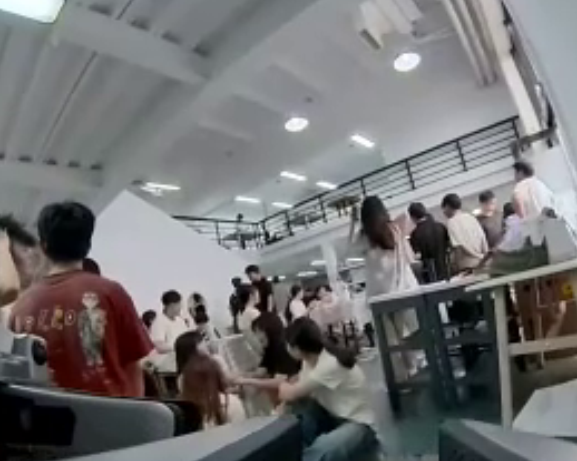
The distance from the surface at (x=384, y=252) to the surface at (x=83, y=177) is 2.89 metres.
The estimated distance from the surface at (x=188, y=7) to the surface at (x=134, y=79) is 0.71 metres.
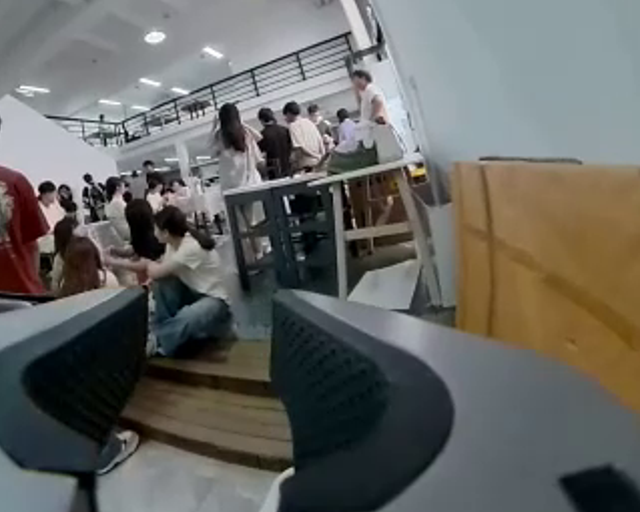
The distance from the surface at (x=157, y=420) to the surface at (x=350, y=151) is 1.80 metres.
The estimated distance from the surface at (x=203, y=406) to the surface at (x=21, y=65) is 2.93 metres.
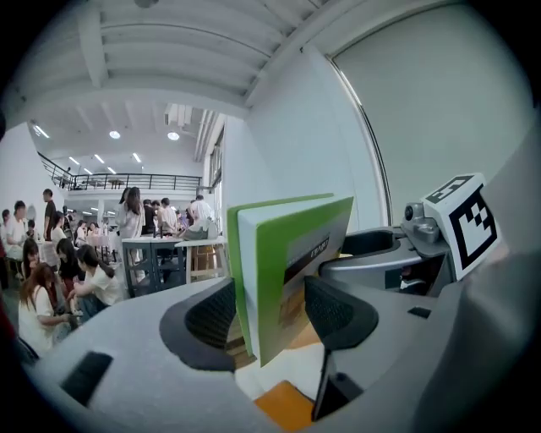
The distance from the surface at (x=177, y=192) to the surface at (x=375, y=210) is 6.16 metres.
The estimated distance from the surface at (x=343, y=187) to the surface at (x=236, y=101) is 1.62 metres.
